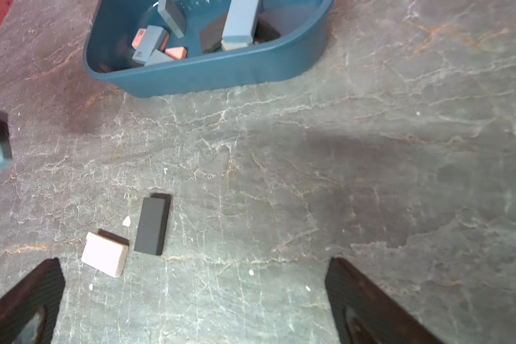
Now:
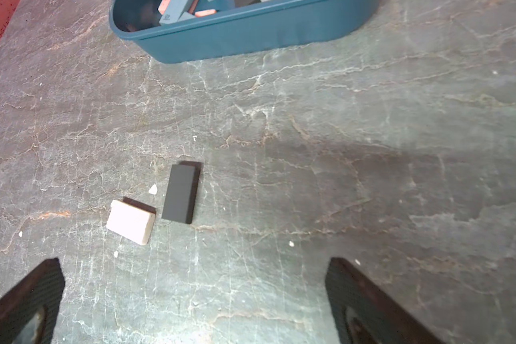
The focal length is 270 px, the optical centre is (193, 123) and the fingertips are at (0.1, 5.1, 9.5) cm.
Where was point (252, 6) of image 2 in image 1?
[212, 54]
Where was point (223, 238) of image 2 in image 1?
[191, 269]
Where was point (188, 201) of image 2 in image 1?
[159, 233]
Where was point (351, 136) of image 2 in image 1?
[302, 170]
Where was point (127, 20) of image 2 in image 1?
[100, 57]
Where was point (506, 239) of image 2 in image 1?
[427, 264]
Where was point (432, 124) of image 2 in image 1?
[369, 159]
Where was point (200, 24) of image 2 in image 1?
[166, 68]
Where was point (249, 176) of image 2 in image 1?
[214, 208]
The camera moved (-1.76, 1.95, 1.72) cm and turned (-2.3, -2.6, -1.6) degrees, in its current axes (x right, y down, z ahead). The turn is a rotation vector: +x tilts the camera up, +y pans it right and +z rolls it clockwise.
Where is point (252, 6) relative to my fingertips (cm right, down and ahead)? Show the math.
In image 1: (212, 54)
Lens distortion: small
With the camera's turn undone = (212, 54) rotated by (2.3, 2.6, 1.6) degrees = (227, 43)
Disparity in y = 43 - 6 = 37 px
Pixels from centre = 43 - 123 = -80 px
Depth = (focal length * move down - pixels from centre * move ahead) / disparity = (270 * 1.95 - (-80) * 1.72) / 37 = (526.5 - (-137.6)) / 37 = 664.1 / 37 = 17.9 cm
Right of the camera ~ 3.9 cm
Down from the camera ~ -7.3 cm
Offset = (right, down, depth) - fingertips = (3.9, -7.3, 17.9) - (0.1, 5.1, 9.5) = (3.8, -12.4, 8.4) cm
Would closing now pinch that exact spot? no
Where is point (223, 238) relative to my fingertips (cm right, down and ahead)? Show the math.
In image 1: (191, 269)
Lens distortion: small
With the camera's turn undone = (191, 269) rotated by (2.3, 2.6, 1.6) degrees = (199, 255)
Disparity in x = 199 - 223 = -24 px
Pixels from centre = 199 - 193 = 6 px
Depth = (focal length * move right - pixels from centre * move ahead) / disparity = (270 * (-1.76) - 6 * 1.72) / (-24) = (-475.2 - 10.32) / (-24) = -485.52 / (-24) = 20.2 cm
Right of the camera ~ 2.3 cm
Down from the camera ~ 8.1 cm
Offset = (right, down, depth) - fingertips = (2.3, 8.1, 20.2) - (0.1, 5.1, 9.5) = (2.2, 3.0, 10.7) cm
Would closing now pinch that exact spot? no
